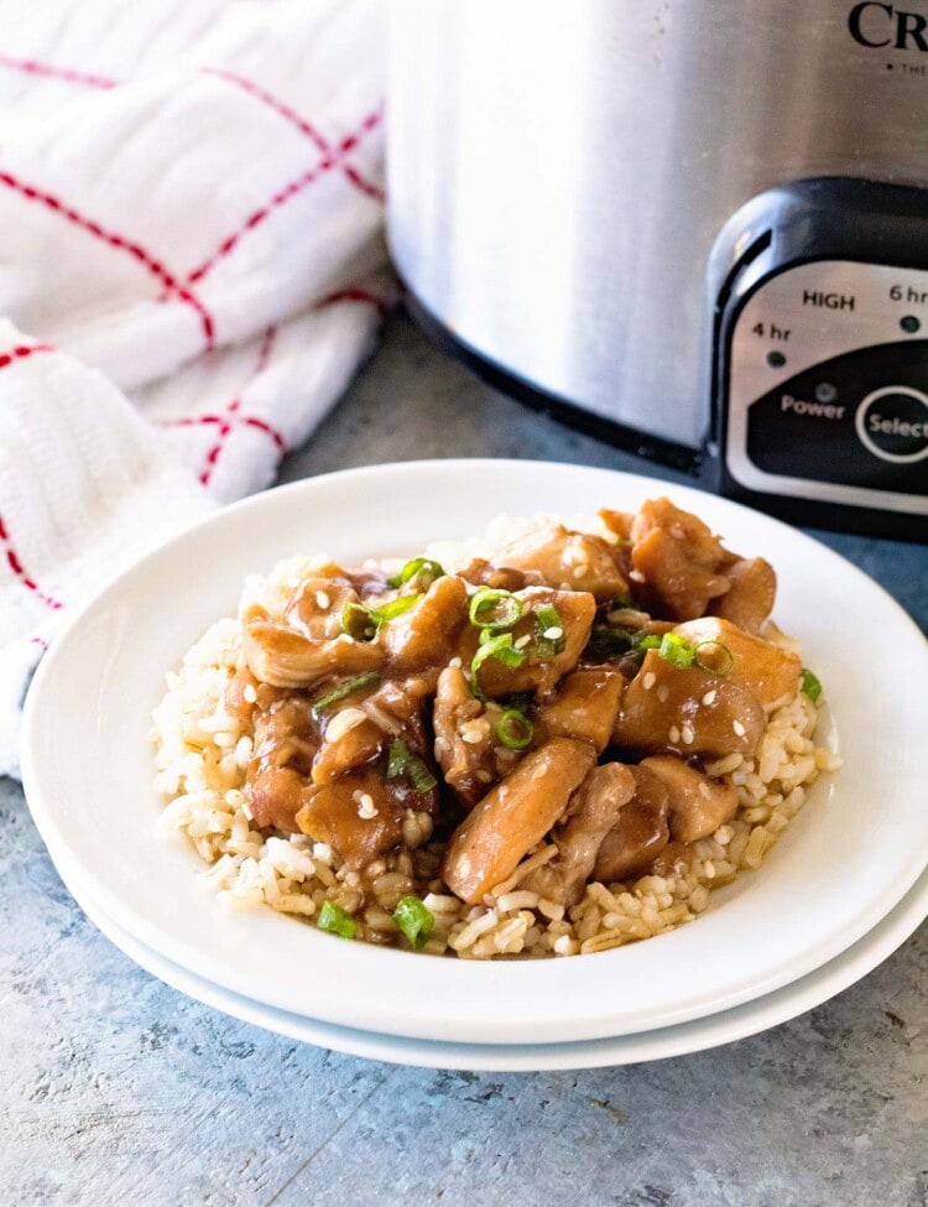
real distance the chicken piece seen at column 514, row 817 to the green onion garnish seen at column 374, row 617: 8cm.
the green onion garnish seen at column 374, row 617 size along longest axis: 2cm.
the chicken piece seen at column 514, row 817 length: 5cm.
